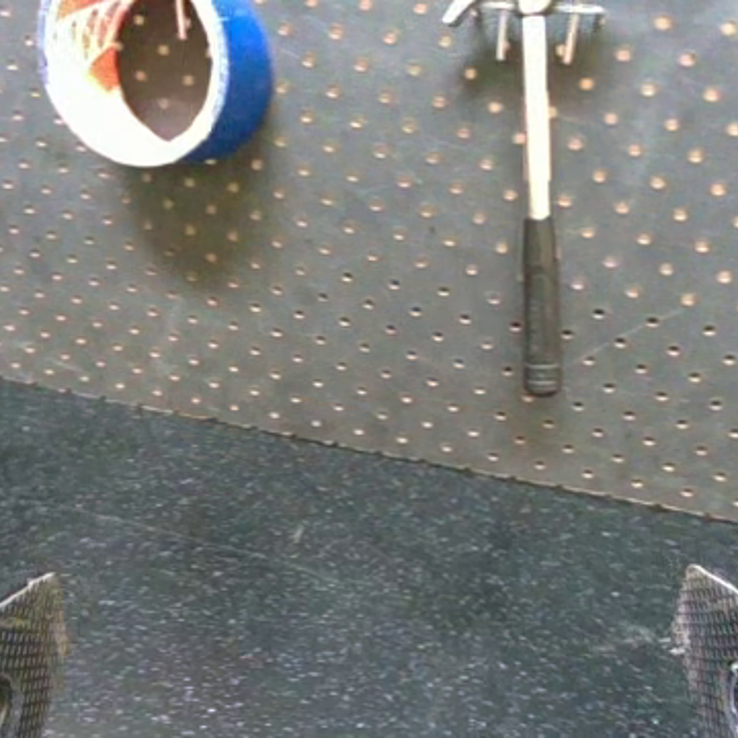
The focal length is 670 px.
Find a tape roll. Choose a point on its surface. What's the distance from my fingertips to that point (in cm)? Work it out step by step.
Where the fingertips would meet: at (373, 581), depth ≈ 9.9 cm
Tape roll: at (195, 130), depth ≈ 29.2 cm
Forward = object depth - fingertip depth = 29.2 - 9.9 = 19.3 cm
Right of the fingertips ≈ -7.7 cm
Down from the fingertips ≈ -13.7 cm
Straight-line distance = √(forward² + right² + down²) = √(19.3² + (-7.7)² + (-13.7)²) = 24.9 cm
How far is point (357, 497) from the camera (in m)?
0.360
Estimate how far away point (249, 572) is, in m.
0.310
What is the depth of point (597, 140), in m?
0.301
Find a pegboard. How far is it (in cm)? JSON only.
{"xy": [273, 290], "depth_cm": 36.9}
